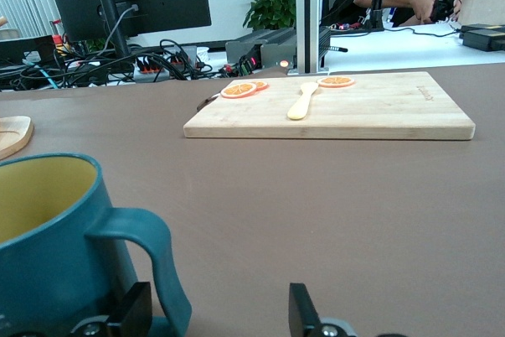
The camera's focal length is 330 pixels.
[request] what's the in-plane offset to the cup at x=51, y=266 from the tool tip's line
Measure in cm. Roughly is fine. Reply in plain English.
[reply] Correction is 6 cm left and 4 cm up.
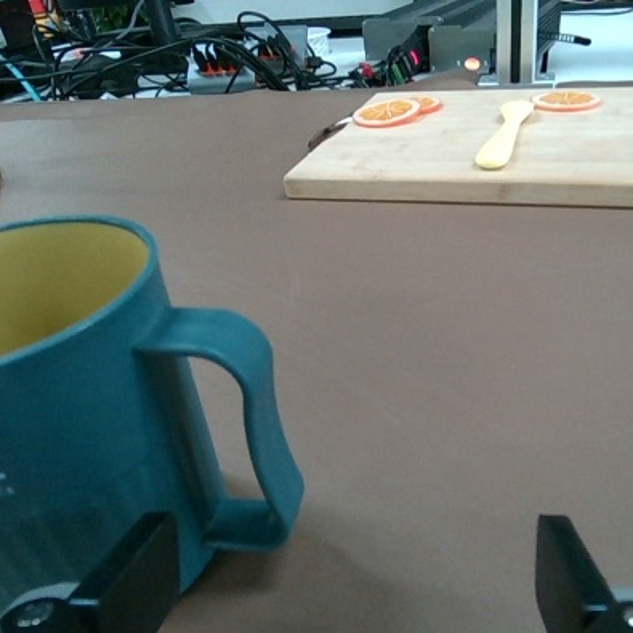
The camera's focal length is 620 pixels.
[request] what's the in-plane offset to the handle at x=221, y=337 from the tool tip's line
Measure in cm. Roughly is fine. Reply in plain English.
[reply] Correction is 3 cm left and 6 cm up.
